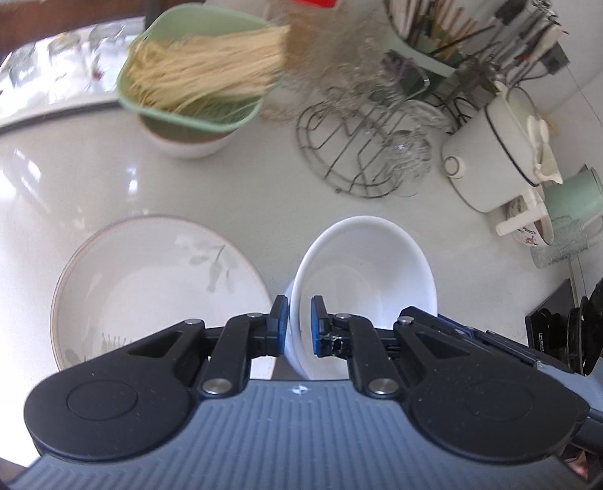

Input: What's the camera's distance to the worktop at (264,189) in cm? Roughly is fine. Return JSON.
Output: {"answer_cm": 32}
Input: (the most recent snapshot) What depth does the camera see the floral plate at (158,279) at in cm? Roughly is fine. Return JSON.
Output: {"answer_cm": 24}
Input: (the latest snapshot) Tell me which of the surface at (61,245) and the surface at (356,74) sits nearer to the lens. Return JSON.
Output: {"answer": "surface at (61,245)"}
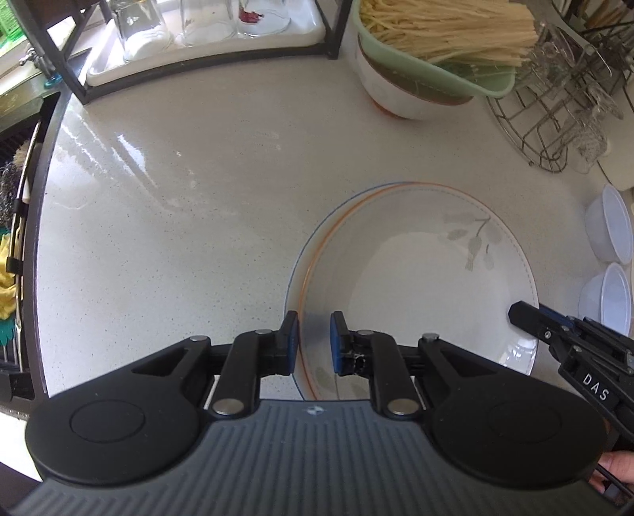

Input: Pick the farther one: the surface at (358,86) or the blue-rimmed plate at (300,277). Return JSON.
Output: {"answer": "surface at (358,86)"}
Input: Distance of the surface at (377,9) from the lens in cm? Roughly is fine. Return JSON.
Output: {"answer_cm": 16}
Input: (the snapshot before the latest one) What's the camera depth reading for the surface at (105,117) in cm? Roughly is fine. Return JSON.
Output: {"answer_cm": 27}
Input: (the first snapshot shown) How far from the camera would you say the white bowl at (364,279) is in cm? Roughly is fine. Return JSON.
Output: {"answer_cm": 21}
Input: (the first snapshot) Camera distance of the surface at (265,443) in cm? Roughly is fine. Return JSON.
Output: {"answer_cm": 4}
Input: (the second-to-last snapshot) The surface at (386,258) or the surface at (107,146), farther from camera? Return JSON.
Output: {"answer": "surface at (107,146)"}
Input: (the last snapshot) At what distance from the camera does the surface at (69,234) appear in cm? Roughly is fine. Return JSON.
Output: {"answer_cm": 20}
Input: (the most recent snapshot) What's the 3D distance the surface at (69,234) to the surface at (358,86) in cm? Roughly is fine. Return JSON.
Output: {"answer_cm": 32}
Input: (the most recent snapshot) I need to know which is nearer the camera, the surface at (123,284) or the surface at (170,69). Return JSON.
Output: {"answer": "surface at (123,284)"}
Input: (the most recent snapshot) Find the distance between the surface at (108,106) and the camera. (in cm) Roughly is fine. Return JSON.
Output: {"answer_cm": 23}
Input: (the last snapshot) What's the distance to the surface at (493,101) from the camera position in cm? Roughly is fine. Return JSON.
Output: {"answer_cm": 30}
